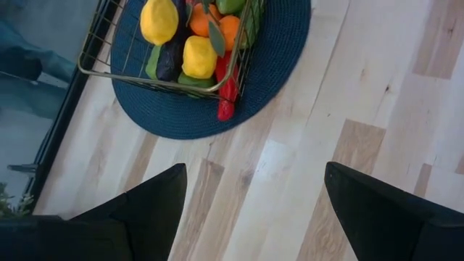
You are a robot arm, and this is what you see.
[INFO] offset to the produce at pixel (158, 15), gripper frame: Left: 11 centimeters; up: 10 centimeters; forward: 25 centimeters.
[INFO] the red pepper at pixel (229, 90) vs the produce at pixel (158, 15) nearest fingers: The red pepper.
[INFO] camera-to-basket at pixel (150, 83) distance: 30 centimeters.
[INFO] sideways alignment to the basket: Left: 12 centimeters.
